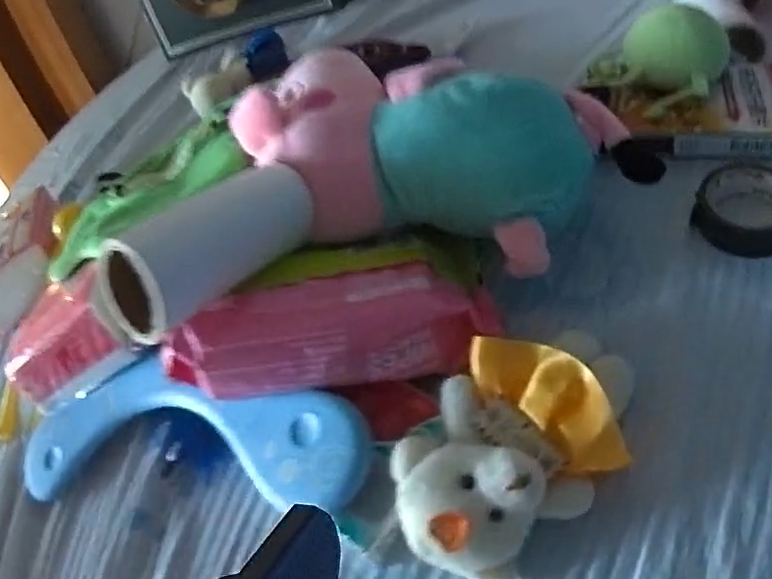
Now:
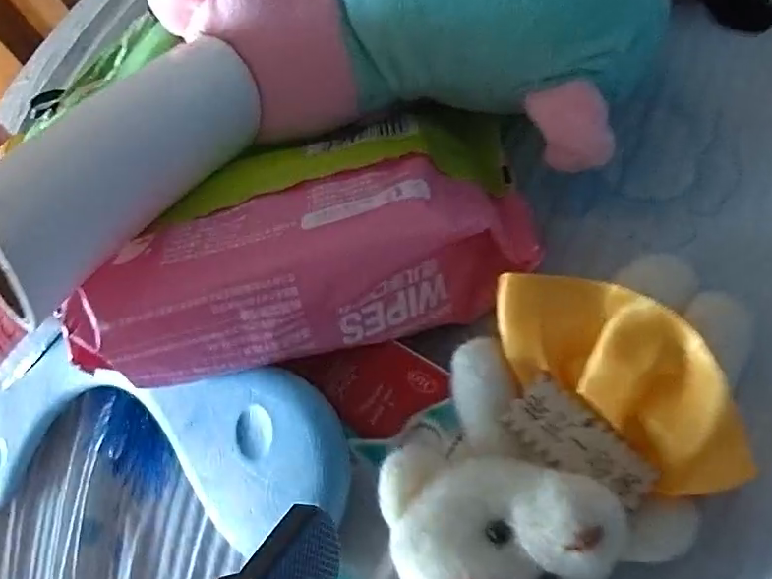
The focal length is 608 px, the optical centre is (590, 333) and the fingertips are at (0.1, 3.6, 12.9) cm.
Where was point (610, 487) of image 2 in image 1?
[537, 463]
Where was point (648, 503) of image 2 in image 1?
[560, 477]
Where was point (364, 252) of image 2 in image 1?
[387, 319]
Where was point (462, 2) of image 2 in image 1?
[456, 160]
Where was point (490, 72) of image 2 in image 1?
[471, 208]
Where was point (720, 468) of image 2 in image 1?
[607, 456]
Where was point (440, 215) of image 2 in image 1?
[436, 300]
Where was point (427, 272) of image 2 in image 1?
[425, 337]
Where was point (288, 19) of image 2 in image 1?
[339, 158]
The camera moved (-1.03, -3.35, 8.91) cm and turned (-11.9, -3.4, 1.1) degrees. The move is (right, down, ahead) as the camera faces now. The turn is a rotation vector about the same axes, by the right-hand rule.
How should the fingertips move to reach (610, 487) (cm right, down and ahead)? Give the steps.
In image 1: (537, 463)
Lens distortion: small
Corrected for the turn = (537, 463) rotated by (11.9, 3.4, -1.1) degrees = (575, 335)
Shift in y = 335 - 487 = -152 px
Pixels from centre = 335 - 333 = 2 px
Depth = (focal length * move down - pixels from centre * move ahead) / shift = (608 * (-3.35) - 2 * 8.91) / (-152) = (-2036.8 - 17.82) / (-152) = -2054.62 / (-152) = 13.5 cm
Right of the camera = (x - centre x) * depth / focal length = (610 - 590) * 13.5 / 608 = 0.4 cm
Down from the camera = (y - centre y) * depth / focal length = (487 - 333) * 13.5 / 608 = 3.4 cm
From the fingertips = (right, down, depth) - fingertips = (0.4, 3.4, 13.5) - (0.1, 3.6, 12.9) = (0.3, -0.2, 0.6) cm
Is that point where the fingertips would close? maybe
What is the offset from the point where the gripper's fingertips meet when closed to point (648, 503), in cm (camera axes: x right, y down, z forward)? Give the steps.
In image 1: (560, 477)
Lens distortion: small
Corrected for the turn = (560, 477) rotated by (11.9, 3.4, -1.1) degrees = (598, 348)
Shift in y = 348 - 503 = -155 px
Pixels from centre = 348 - 333 = 15 px
Depth = (focal length * move down - pixels from centre * move ahead) / shift = (608 * (-3.35) - 15 * 8.91) / (-155) = (-2036.8 - 133.65) / (-155) = -2170.45 / (-155) = 14.0 cm
Right of the camera = (x - centre x) * depth / focal length = (648 - 590) * 14.0 / 608 = 1.3 cm
Down from the camera = (y - centre y) * depth / focal length = (503 - 333) * 14.0 / 608 = 3.9 cm
From the fingertips = (right, down, depth) - fingertips = (1.3, 3.9, 14.0) - (0.1, 3.6, 12.9) = (1.2, 0.3, 1.1) cm
Is that point where the fingertips would close? maybe
